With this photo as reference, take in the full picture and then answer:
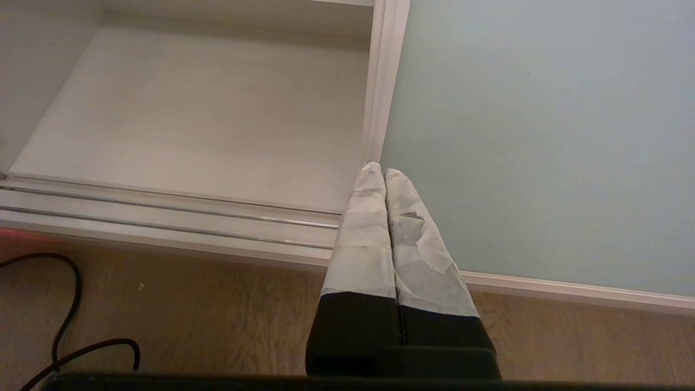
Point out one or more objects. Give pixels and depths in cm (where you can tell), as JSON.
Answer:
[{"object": "door track", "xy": [163, 216], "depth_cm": 68.0}, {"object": "sliding wardrobe door", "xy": [543, 135]}]

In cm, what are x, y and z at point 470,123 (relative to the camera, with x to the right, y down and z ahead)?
(9.4, -5.8, 27.4)

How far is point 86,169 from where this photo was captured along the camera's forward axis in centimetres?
70.8

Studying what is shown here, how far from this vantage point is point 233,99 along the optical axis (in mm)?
794

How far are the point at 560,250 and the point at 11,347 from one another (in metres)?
0.95

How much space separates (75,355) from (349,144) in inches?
25.80

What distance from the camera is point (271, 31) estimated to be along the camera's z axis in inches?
35.02

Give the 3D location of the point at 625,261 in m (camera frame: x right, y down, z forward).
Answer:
(0.415, 0.098, 0.522)

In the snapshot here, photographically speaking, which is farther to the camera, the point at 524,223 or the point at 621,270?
the point at 621,270

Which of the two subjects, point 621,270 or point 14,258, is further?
point 14,258

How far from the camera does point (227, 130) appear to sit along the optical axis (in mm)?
759

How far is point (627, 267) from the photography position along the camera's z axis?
54.7cm

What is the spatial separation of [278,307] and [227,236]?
17.1 cm

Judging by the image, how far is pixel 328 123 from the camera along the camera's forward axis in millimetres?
778

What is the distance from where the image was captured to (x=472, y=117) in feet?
0.88

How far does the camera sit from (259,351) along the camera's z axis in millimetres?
650

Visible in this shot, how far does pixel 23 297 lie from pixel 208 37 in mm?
689

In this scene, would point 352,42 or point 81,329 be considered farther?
point 352,42
